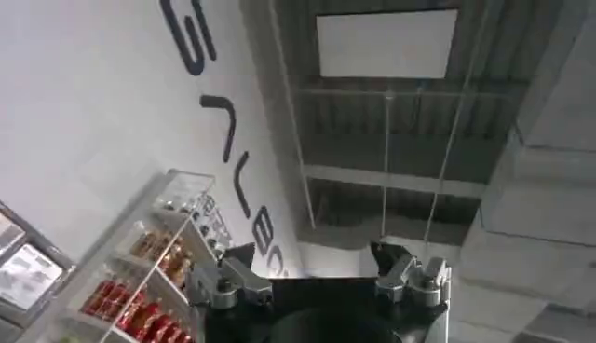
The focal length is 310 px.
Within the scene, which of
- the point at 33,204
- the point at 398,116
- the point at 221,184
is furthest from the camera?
the point at 398,116

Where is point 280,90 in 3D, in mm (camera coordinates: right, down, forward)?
(-239, -994, 3542)

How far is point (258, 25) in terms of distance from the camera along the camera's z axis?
2833 mm

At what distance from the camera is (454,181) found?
3.480m

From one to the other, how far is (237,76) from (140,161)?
1214 millimetres

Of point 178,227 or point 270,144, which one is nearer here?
point 178,227

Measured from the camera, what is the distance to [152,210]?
6.124 feet

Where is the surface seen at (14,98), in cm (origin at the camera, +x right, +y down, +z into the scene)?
(-114.2, -31.5, 121.5)

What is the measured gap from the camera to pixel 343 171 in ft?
13.074

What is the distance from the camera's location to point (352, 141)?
4.250m

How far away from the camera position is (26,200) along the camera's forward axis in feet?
4.307

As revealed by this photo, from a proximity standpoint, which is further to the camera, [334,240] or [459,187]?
[334,240]

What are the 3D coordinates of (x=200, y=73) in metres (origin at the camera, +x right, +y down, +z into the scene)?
(-0.728, -0.753, 2.218)

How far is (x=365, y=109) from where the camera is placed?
3927 mm

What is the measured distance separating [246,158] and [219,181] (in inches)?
18.75

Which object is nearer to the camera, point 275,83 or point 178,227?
point 178,227

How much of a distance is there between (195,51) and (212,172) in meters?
0.958

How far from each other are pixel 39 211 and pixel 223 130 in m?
1.479

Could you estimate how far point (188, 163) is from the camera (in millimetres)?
2281

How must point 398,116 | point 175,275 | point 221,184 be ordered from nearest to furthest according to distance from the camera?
point 175,275 < point 221,184 < point 398,116

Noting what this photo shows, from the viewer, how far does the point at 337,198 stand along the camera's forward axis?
5.459 m

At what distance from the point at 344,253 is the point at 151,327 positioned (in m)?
3.676

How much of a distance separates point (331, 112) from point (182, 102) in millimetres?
2424
